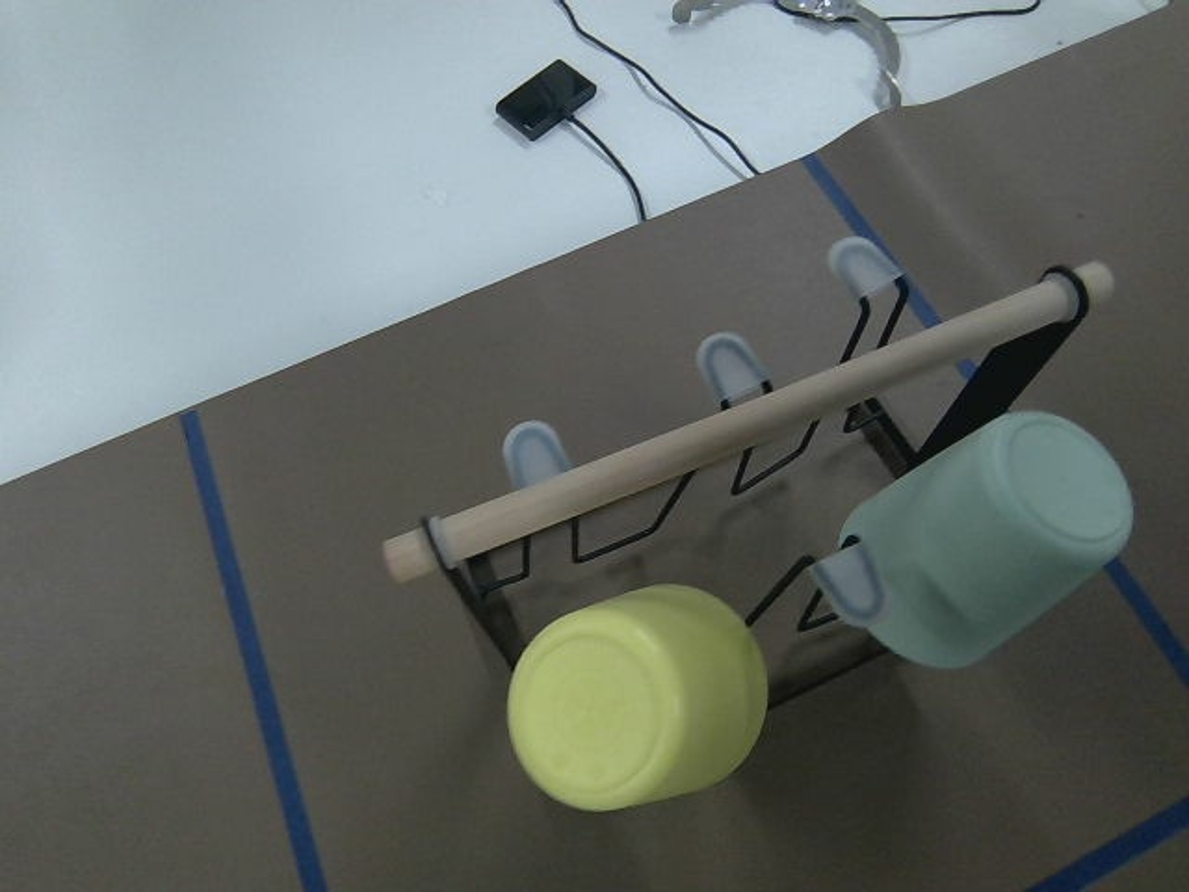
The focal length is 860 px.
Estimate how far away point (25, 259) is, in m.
0.671
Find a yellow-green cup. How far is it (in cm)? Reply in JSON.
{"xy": [638, 697], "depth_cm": 25.4}
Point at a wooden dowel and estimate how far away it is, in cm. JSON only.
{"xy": [745, 419], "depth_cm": 27.3}
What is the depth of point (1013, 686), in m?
0.407
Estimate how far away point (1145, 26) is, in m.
0.573
